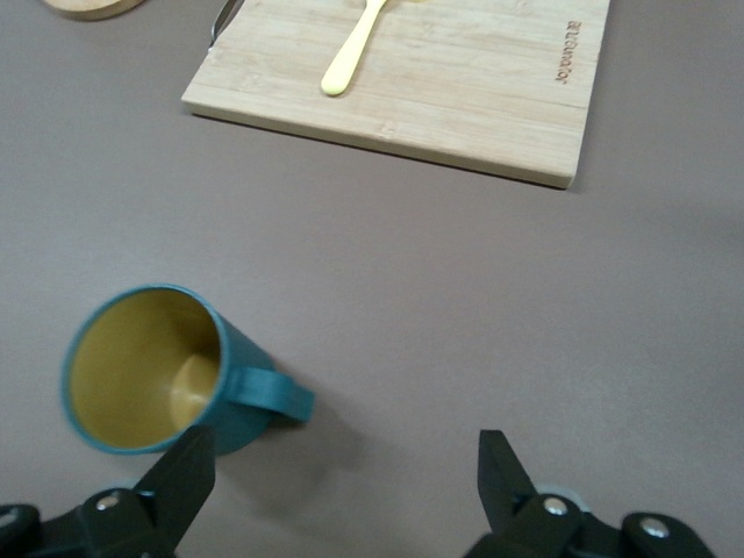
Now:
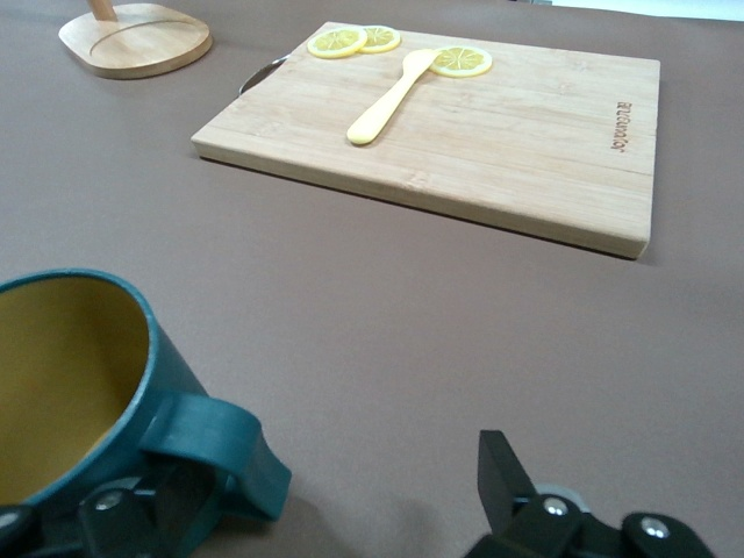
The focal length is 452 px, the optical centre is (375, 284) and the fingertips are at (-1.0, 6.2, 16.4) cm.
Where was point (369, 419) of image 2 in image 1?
[366, 339]
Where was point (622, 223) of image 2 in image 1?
[555, 161]
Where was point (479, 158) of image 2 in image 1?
[439, 101]
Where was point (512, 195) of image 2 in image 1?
[466, 140]
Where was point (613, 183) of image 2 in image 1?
[552, 119]
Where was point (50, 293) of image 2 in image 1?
[141, 299]
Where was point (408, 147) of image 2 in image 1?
[377, 93]
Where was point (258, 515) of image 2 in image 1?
[295, 417]
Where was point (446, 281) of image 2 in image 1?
[414, 222]
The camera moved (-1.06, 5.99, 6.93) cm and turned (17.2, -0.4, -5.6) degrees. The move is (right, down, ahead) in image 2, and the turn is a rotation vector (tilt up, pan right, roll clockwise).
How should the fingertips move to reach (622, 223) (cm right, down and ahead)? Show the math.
In image 1: (555, 161)
Lens distortion: small
Corrected for the turn = (555, 161) rotated by (-17.2, 0.4, 5.6) degrees = (558, 317)
Disparity in y = 317 - 223 = 94 px
Pixels from centre = 317 - 284 = 33 px
Depth = (focal length * move down - pixels from centre * move ahead) / disparity = (452 * 5.99 - 33 * 6.93) / 94 = (2707.48 - 228.69) / 94 = 2478.79 / 94 = 26.4 cm
Right of the camera ~ 14.6 cm
Down from the camera ~ -3.6 cm
Offset = (right, down, depth) - fingertips = (14.6, -3.6, 26.4) - (-1.0, 6.2, 16.4) = (15.6, -9.8, 10.0) cm
Between the fingers? no
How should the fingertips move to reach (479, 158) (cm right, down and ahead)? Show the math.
In image 1: (439, 101)
Lens distortion: small
Corrected for the turn = (439, 101) rotated by (-17.2, 0.4, 5.6) degrees = (448, 252)
Disparity in y = 252 - 158 = 94 px
Pixels from centre = 252 - 284 = -32 px
Depth = (focal length * move down - pixels from centre * move ahead) / disparity = (452 * 5.99 - (-32) * 6.93) / 94 = (2707.48 - (-221.76)) / 94 = 2929.24 / 94 = 31.2 cm
Right of the camera = (x - centre x) * depth / focal length = (479 - 375) * 31.2 / 452 = 7.2 cm
Down from the camera = (y - centre y) * depth / focal length = (158 - 284) * 31.2 / 452 = -8.7 cm
Offset = (right, down, depth) - fingertips = (7.2, -8.7, 31.2) - (-1.0, 6.2, 16.4) = (8.2, -14.9, 14.8) cm
Between the fingers? no
